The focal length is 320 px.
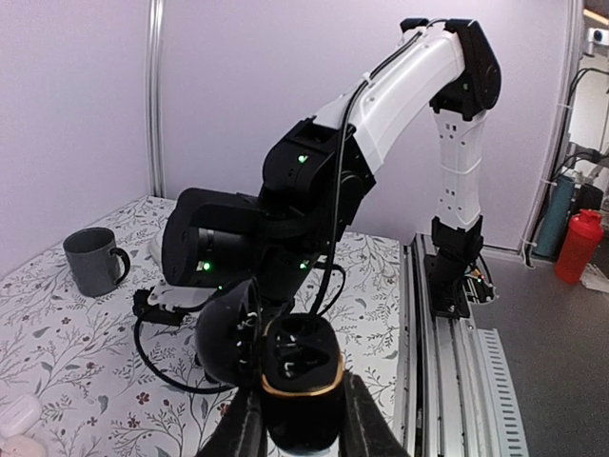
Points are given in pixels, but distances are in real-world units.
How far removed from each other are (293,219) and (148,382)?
0.28 m

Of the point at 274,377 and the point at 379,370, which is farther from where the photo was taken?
the point at 379,370

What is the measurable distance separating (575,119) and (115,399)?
0.97 m

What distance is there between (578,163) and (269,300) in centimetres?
76.9

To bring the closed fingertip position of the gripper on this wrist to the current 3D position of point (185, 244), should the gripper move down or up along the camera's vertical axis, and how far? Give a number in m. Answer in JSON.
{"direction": "up", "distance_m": 0.039}

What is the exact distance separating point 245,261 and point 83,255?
336 mm

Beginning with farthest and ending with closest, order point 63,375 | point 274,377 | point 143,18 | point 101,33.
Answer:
point 143,18 → point 101,33 → point 63,375 → point 274,377

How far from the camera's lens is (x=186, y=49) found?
729 mm

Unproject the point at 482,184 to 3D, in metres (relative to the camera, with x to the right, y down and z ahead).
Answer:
(0.420, -0.093, 0.669)

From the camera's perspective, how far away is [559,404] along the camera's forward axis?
0.29m

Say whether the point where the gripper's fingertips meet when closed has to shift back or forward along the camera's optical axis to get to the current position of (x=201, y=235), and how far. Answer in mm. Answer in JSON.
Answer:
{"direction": "forward", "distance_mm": 110}

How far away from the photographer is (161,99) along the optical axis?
803mm

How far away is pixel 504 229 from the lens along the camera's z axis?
0.69 meters

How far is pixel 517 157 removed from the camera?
2.039 feet

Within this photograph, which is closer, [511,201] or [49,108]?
[49,108]

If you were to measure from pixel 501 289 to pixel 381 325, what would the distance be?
291 mm

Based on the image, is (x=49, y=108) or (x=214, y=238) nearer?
(x=214, y=238)

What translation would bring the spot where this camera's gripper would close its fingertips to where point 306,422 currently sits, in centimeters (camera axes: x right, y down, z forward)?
(0.1, -0.3, -2.4)

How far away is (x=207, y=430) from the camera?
283 millimetres

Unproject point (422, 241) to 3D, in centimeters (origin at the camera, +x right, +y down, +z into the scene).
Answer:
(28.7, 4.0, 73.1)

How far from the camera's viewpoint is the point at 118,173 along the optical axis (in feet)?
2.46

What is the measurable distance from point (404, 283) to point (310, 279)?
0.570ft

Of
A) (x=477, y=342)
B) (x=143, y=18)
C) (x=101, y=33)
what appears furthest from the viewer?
(x=143, y=18)

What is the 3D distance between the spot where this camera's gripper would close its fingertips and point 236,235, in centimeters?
14.5

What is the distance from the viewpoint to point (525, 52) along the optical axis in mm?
524

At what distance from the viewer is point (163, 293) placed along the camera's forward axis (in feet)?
0.91

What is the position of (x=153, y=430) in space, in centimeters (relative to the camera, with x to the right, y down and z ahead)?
(-15.6, 21.7, 26.9)
